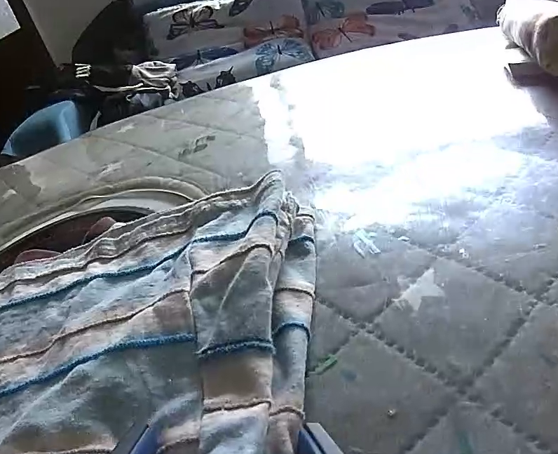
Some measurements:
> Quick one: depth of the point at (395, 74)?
The depth is 44.1 centimetres.
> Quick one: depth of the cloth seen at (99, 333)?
The depth is 19.8 centimetres.
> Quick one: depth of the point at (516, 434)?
The depth is 14.1 centimetres.
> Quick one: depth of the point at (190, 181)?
The depth is 37.8 centimetres.
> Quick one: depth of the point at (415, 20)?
The depth is 166.1 centimetres.
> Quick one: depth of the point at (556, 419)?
The depth is 14.0 centimetres.
